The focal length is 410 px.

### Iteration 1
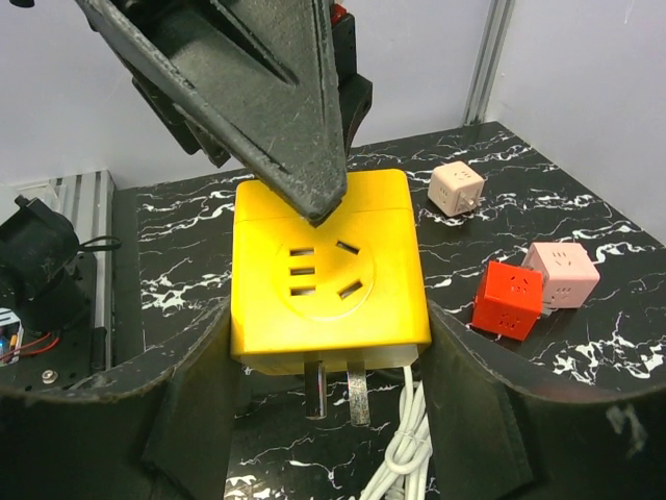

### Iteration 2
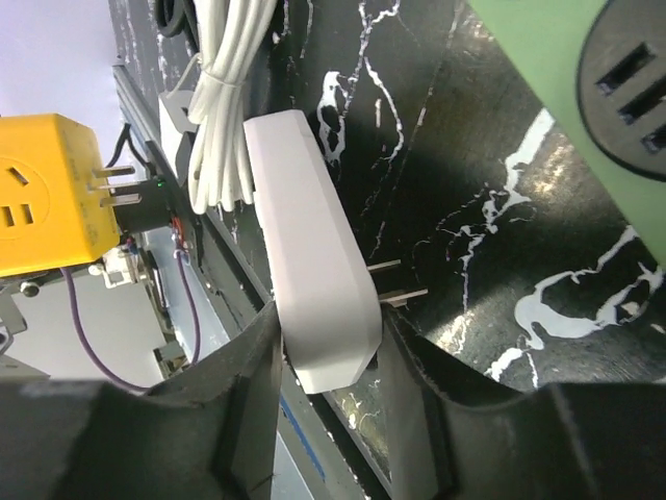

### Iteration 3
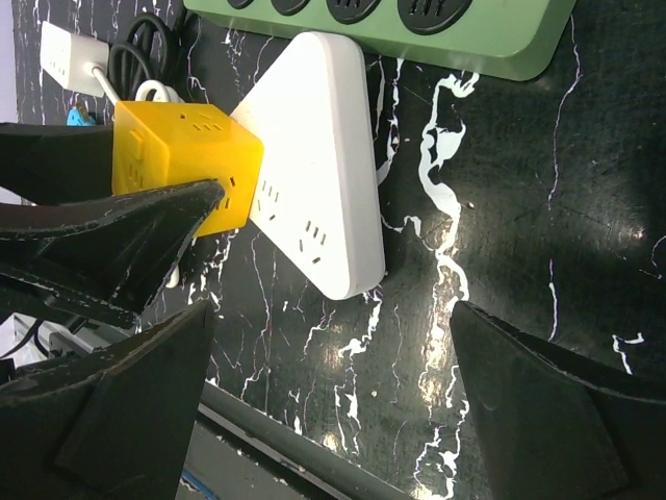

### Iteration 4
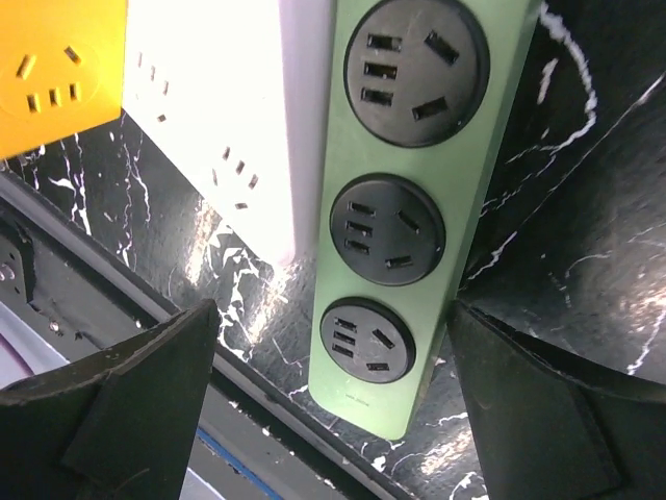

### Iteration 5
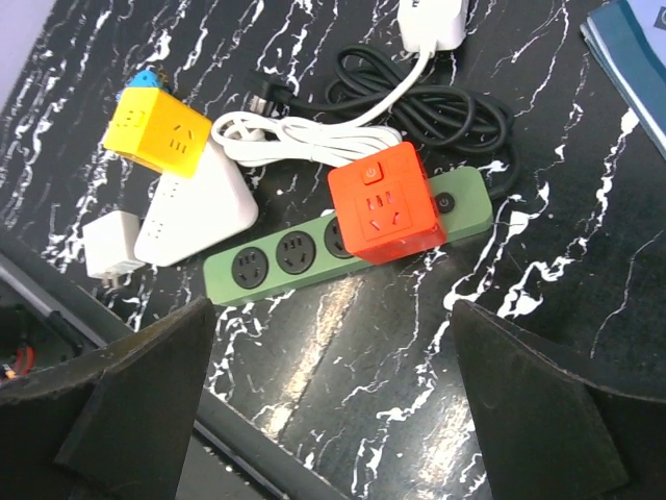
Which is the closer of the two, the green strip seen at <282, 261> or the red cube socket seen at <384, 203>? The red cube socket.
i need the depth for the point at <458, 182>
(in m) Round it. 0.30 metres.
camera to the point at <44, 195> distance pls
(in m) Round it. 0.51 metres.
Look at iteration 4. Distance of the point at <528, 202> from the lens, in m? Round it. 0.13 metres.
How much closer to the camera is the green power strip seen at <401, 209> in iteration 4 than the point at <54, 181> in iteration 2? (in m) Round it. 0.04 metres.
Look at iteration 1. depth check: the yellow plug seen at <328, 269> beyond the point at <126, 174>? No.
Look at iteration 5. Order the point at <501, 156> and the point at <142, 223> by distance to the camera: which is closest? The point at <501, 156>.
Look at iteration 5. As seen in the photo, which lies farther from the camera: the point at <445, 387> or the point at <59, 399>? The point at <445, 387>.
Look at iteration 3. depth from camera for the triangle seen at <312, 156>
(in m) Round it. 0.21 metres.
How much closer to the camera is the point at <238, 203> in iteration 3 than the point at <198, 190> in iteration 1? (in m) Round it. 0.41 metres.
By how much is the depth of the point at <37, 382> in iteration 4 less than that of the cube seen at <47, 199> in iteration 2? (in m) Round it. 0.08 metres.
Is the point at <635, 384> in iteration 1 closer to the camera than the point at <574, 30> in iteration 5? No.
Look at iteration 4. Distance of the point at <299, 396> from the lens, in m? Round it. 0.23 metres.
